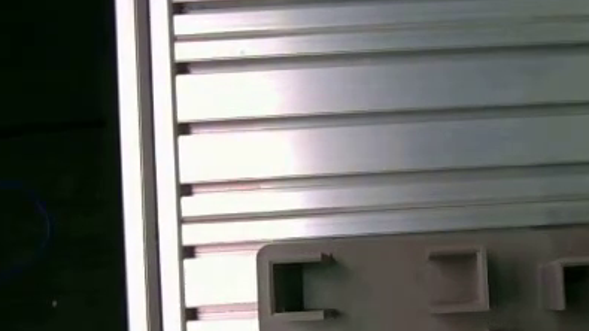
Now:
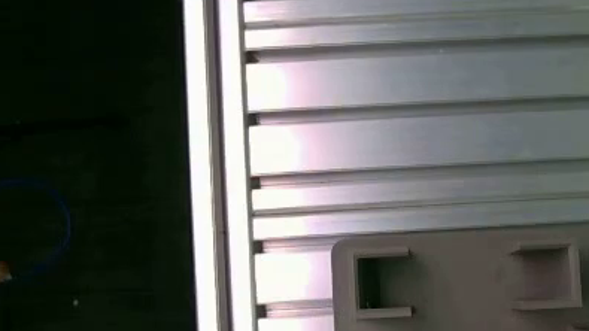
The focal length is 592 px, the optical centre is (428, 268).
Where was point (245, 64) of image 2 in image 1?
[175, 76]
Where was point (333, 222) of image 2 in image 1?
[261, 228]
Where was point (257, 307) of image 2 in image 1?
[186, 311]
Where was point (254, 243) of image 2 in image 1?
[183, 249]
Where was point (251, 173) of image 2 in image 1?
[180, 181]
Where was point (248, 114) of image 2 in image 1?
[178, 123]
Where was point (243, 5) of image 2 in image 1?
[174, 18]
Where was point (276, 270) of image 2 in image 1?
[204, 274]
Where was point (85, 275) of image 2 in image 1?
[64, 276]
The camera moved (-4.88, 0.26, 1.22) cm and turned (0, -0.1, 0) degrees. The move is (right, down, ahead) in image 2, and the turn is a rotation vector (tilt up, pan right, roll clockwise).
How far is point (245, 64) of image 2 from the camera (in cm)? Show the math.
In image 1: (175, 76)
Lens distortion: small
Without the rotation = (175, 76) rotated by (0, 0.1, 0) degrees = (176, 76)
Parallax in x = 176 - 245 = -69 px
Pixels from centre = 176 - 428 = -252 px
Depth = (focal length * move right - pixels from centre * move ahead) / parallax = (592 * (-4.88) - (-252) * 1.22) / (-69) = (-2888.96 - (-307.44)) / (-69) = -2581.52 / (-69) = 37.4 cm
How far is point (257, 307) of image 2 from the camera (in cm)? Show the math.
In image 1: (186, 311)
Lens distortion: small
Without the rotation = (186, 311) rotated by (0, 0.1, 0) degrees = (187, 311)
Parallax in x = 187 - 257 = -70 px
Pixels from centre = 187 - 428 = -241 px
Depth = (focal length * move right - pixels from centre * move ahead) / parallax = (592 * (-4.88) - (-241) * 1.22) / (-70) = (-2888.96 - (-294.02)) / (-70) = -2594.94 / (-70) = 37.1 cm
